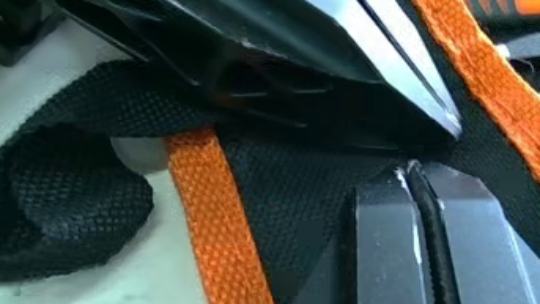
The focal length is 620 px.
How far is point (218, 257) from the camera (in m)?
0.10
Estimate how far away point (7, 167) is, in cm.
9.7
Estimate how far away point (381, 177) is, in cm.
9.5
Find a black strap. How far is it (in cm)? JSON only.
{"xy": [55, 207], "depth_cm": 9.5}
